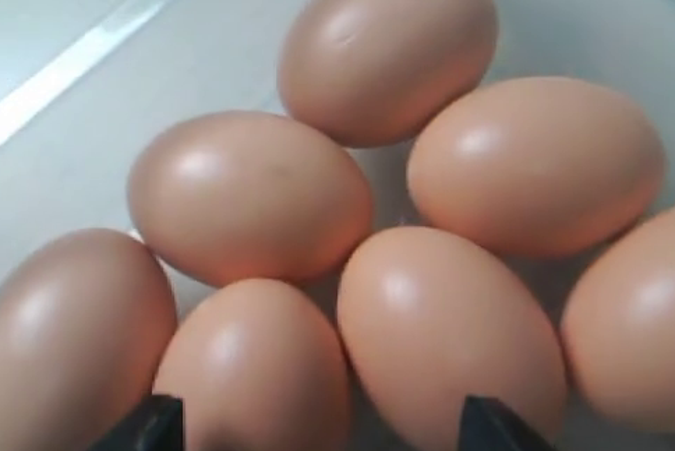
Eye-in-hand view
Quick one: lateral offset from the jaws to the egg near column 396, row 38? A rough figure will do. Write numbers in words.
seventeen millimetres right
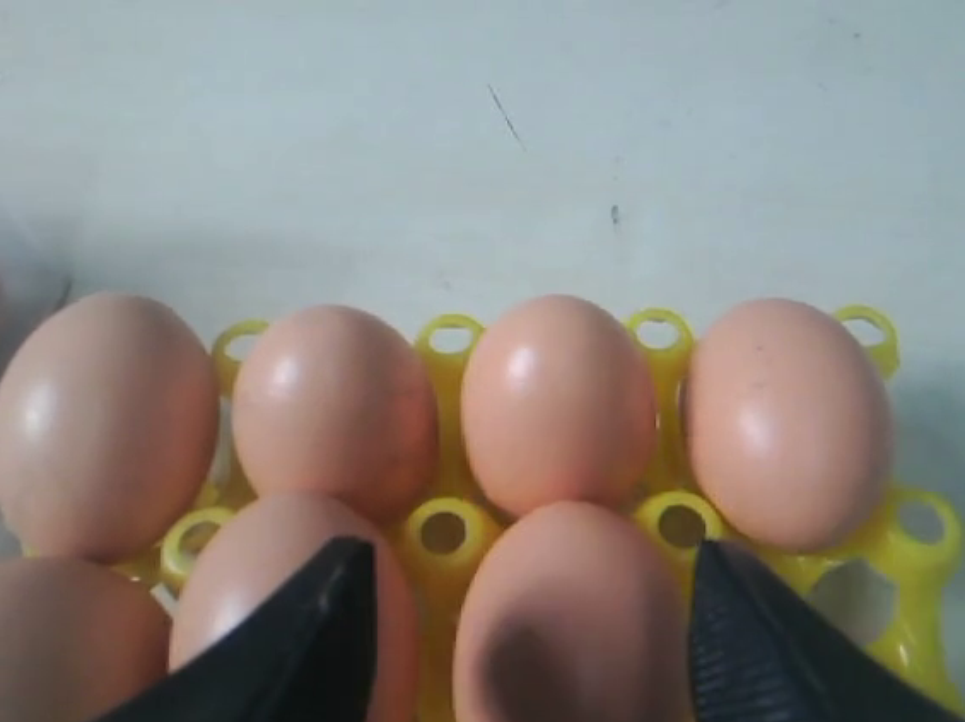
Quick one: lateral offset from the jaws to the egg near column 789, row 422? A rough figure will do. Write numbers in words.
forty-seven millimetres right
